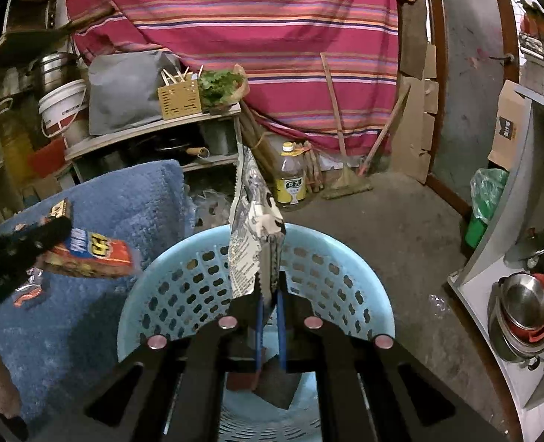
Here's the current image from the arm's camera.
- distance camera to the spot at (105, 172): 0.825 m
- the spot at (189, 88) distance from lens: 0.680 m
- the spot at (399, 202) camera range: 1.164 m
